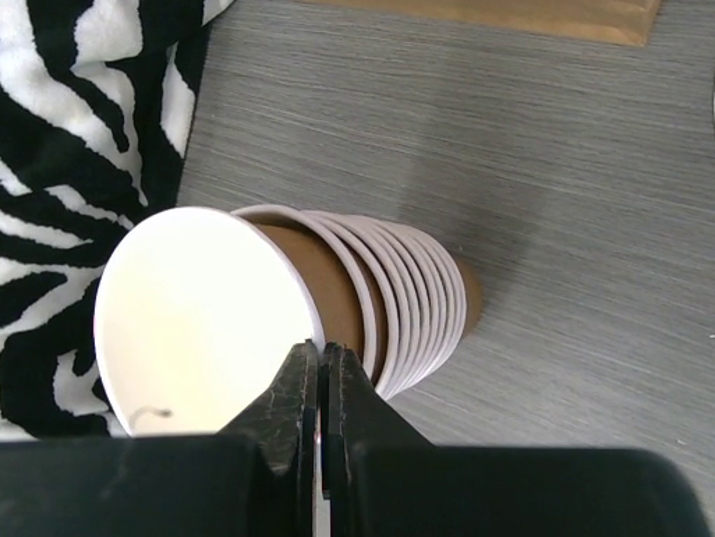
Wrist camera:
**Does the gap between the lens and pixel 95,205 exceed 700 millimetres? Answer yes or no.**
No

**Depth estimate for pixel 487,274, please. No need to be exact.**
369 millimetres

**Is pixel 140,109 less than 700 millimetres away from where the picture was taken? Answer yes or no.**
Yes

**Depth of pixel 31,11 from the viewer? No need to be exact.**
384 millimetres

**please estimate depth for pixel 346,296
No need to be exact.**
180 millimetres

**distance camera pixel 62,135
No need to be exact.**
399 millimetres

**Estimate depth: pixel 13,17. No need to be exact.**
381 millimetres

